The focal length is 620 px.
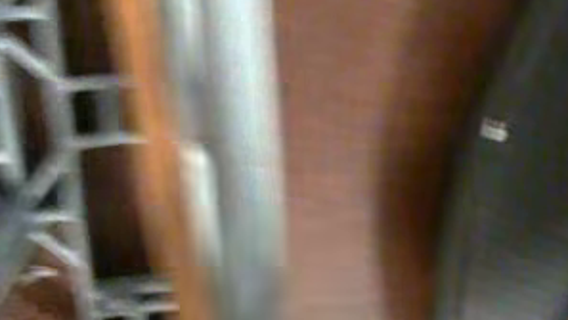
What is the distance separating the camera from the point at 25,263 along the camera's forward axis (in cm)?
18.4

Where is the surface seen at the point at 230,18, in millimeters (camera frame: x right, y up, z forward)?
(-8, 21, 92)

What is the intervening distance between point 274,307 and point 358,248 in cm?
11.5

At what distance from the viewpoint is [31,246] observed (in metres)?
0.178

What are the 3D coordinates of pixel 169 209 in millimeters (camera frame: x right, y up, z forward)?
(-34, -15, 183)

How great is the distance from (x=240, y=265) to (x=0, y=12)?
0.349 ft

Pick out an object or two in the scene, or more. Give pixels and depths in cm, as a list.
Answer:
- thin wooden chopstick (142,125): 17.5 cm

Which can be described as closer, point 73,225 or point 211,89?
point 211,89

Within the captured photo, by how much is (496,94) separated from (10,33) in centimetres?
15.0

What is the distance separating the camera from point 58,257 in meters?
0.187

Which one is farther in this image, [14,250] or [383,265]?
[383,265]

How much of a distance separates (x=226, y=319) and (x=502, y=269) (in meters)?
0.149

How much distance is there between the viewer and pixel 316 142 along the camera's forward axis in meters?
0.203

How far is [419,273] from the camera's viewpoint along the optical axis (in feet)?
0.720

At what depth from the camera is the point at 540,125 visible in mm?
215

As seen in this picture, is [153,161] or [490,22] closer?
[153,161]

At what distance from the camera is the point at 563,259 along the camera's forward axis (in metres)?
0.227

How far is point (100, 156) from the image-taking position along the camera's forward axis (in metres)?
0.182
